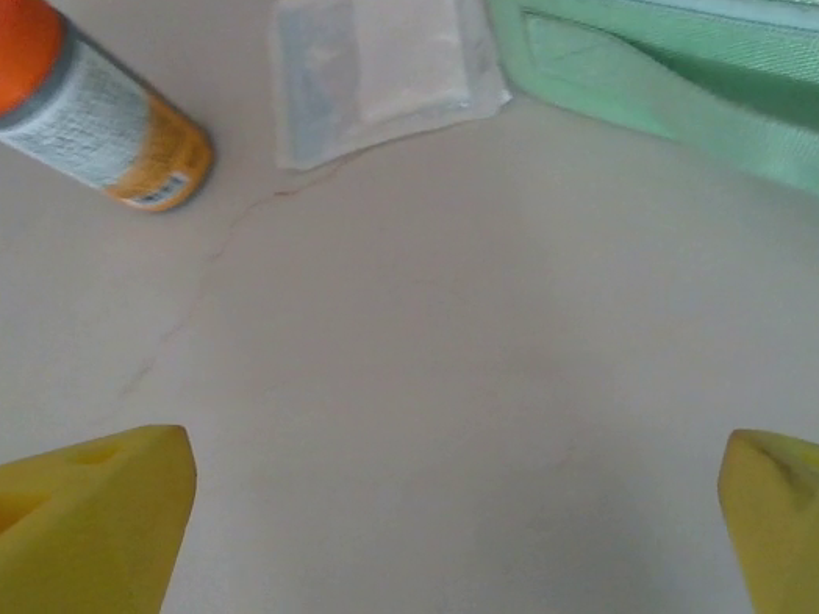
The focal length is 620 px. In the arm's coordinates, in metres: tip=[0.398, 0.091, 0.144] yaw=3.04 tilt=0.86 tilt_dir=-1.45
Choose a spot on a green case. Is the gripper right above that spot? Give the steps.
Green case: at (752, 13)
Where the gripper would land: (548, 466)
Offset right in the picture ~ 0.067 m
Offset up in the picture ~ 0.105 m
Picture right, in the arm's axes = (cos(yaw), sin(yaw)) = (cos(3.04), sin(3.04)) = (-0.995, 0.101)
Picture up, in the arm's axes = (-sin(yaw), cos(yaw)) = (-0.101, -0.995)
Move = offset right * picture right + offset up * picture up = 0.067 * (-0.995, 0.101) + 0.105 * (-0.101, -0.995) = (-0.077, -0.098) m
Goal = tip + move = (0.398, 0.091) + (-0.077, -0.098) = (0.321, -0.007) m
Distance to move = sqrt((-0.077)**2 + (-0.098)**2) = 0.125 m
Lined up (within 0.02 m)? 0.125 >= 0.02, so no
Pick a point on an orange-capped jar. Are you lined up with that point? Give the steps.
Orange-capped jar: at (33, 82)
Where the gripper would land: (548, 466)
Offset right in the picture ~ -0.155 m
Offset up in the picture ~ 0.120 m
Picture right, in the arm's axes = (cos(yaw), sin(yaw)) = (cos(3.04), sin(3.04)) = (-0.995, 0.101)
Picture up, in the arm's axes = (-sin(yaw), cos(yaw)) = (-0.101, -0.995)
Move = offset right * picture right + offset up * picture up = -0.155 * (-0.995, 0.101) + 0.120 * (-0.101, -0.995) = (0.142, -0.135) m
Goal = tip + move = (0.398, 0.091) + (0.142, -0.135) = (0.540, -0.044) m
Distance to move = sqrt(0.142**2 + (-0.135)**2) = 0.196 m
Lined up (within 0.02 m)? 0.196 >= 0.02, so no
